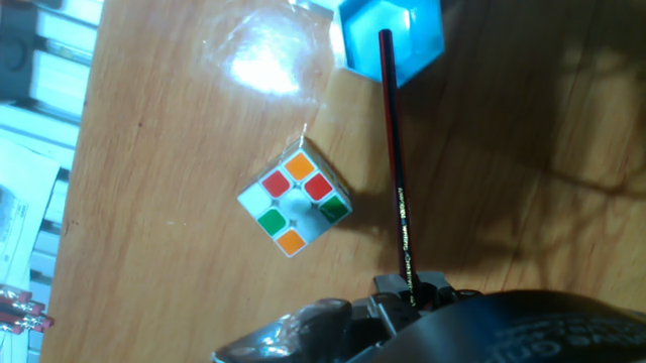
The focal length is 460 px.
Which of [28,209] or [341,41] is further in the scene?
[28,209]

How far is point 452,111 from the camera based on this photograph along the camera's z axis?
0.34 metres

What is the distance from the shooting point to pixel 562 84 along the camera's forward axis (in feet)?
1.11

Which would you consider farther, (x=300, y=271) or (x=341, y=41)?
(x=300, y=271)

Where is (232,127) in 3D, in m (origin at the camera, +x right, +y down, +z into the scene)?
(-0.072, -0.043, 0.341)

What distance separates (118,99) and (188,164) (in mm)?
67

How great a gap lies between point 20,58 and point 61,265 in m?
0.16

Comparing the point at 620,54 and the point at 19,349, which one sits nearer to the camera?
the point at 620,54

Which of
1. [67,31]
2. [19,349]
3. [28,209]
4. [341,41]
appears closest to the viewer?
[341,41]

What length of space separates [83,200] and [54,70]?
9.7cm

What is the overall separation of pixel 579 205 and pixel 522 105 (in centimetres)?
9.5

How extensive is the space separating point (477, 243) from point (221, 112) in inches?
8.87

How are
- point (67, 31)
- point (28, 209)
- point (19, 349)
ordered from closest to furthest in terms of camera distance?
point (67, 31)
point (28, 209)
point (19, 349)

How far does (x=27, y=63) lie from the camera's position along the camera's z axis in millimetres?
325

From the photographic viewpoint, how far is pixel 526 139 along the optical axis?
34.8 centimetres

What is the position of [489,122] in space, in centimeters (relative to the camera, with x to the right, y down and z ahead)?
(12.0, -4.7, 34.4)

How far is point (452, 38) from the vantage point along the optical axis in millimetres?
329

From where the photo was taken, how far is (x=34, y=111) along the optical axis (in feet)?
1.10

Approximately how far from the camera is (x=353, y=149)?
347 mm

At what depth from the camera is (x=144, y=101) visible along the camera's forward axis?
33.5cm

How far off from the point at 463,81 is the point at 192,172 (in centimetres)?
21.4

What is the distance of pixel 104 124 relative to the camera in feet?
1.11

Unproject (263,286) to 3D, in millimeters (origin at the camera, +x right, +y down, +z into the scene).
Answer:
(-54, 84, 374)
